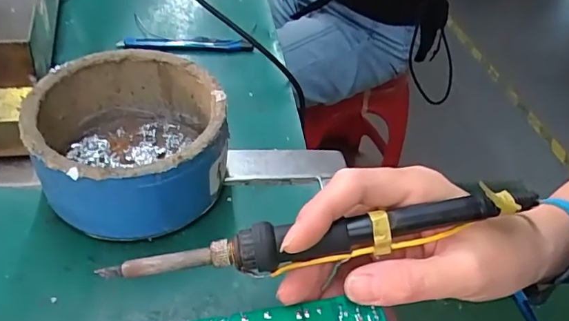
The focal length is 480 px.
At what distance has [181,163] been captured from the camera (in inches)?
10.53

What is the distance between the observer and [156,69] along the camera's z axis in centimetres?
34.0

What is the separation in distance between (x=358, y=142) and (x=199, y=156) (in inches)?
52.95

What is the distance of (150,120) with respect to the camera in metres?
0.376

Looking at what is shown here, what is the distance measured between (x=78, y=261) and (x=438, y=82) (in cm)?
111.2

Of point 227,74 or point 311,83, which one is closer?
point 227,74

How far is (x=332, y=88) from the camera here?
3.079ft

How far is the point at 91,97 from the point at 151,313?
0.165 metres

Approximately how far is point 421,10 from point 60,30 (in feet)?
2.269

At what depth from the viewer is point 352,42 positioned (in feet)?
3.061

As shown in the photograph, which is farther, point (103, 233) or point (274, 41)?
point (274, 41)

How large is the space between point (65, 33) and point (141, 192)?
0.278m

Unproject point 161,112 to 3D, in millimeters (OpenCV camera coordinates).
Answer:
(-96, -38, 370)

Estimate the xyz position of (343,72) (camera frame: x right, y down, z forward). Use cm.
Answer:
(11.8, -17.5, 94.5)

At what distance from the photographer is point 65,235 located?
300mm

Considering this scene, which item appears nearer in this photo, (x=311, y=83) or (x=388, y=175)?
(x=388, y=175)

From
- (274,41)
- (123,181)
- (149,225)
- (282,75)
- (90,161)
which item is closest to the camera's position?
(123,181)

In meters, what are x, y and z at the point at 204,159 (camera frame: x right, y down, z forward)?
(-0.048, -0.001, 0.284)

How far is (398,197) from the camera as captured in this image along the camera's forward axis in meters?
0.228

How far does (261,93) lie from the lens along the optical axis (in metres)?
0.430

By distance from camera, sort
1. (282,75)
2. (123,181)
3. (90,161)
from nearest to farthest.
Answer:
1. (123,181)
2. (90,161)
3. (282,75)

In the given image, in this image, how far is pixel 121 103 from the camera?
0.361m

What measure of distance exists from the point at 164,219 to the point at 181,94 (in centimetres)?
10.3
